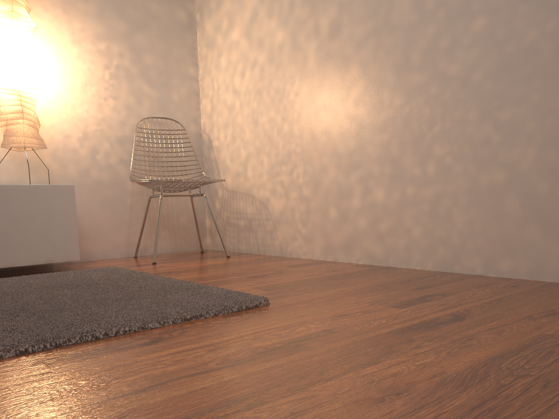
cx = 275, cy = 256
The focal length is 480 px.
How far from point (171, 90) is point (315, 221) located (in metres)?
1.46

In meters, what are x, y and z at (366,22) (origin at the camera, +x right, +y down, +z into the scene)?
(0.42, -1.08, 2.22)

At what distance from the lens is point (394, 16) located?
82.5 inches

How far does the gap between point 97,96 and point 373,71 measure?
1.71 m

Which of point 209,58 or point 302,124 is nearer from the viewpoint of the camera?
point 302,124

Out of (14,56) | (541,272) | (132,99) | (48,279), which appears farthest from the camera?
(132,99)

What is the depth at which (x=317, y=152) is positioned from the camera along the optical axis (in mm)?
2539

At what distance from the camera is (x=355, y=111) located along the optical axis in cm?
231

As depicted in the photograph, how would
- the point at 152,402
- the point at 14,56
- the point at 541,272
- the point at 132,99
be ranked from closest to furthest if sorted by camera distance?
the point at 152,402 < the point at 541,272 < the point at 14,56 < the point at 132,99

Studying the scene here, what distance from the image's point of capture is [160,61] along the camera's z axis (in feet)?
10.4

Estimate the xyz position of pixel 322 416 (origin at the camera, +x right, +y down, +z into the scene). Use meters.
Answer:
(0.07, 0.23, 0.69)

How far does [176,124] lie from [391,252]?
72.2 inches

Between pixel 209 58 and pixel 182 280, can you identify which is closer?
pixel 182 280

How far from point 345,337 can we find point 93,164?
7.80ft

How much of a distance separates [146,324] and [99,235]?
196 centimetres

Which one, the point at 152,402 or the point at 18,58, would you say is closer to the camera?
the point at 152,402

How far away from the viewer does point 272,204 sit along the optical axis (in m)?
2.87

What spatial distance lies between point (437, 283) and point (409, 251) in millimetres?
429

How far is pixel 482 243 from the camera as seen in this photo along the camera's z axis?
188 centimetres

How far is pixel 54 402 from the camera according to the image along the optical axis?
0.77 meters

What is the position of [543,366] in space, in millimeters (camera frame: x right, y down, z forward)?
(477, 197, 859)

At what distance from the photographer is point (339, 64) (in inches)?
93.1

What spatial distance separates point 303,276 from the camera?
2.03 metres
